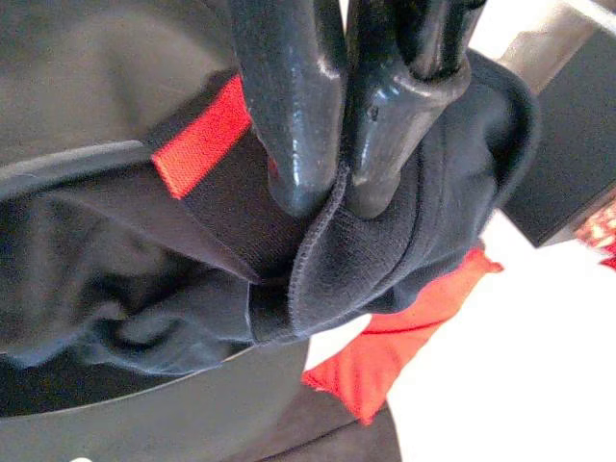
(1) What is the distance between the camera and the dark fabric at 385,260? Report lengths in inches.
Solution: 4.0
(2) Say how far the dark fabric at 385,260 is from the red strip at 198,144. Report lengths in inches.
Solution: 2.3
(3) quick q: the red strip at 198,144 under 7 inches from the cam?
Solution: Yes.
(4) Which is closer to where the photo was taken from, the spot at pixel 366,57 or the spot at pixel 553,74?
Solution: spot at pixel 366,57
